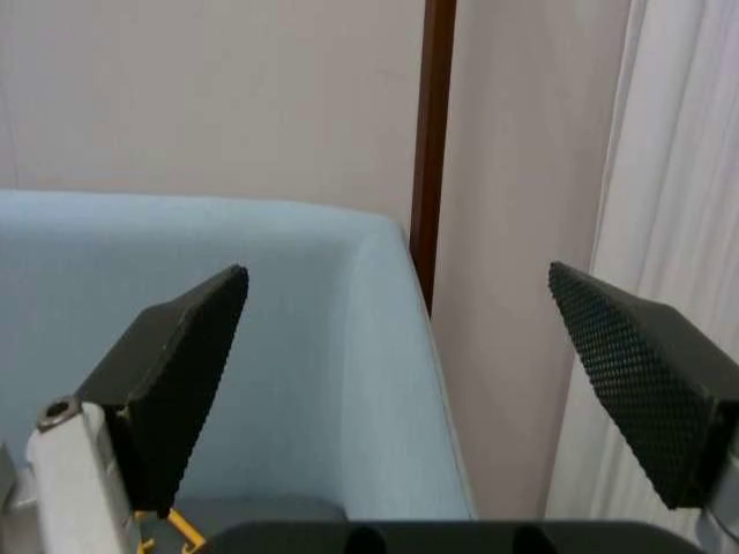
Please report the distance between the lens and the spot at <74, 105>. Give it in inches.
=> 25.3 inches
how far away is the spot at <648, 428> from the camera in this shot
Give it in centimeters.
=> 8.4 centimeters
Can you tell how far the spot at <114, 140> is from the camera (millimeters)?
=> 658 millimeters
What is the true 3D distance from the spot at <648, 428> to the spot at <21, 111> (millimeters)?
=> 887 millimeters
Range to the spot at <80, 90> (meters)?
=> 0.641 meters
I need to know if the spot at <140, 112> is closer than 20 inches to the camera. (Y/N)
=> N
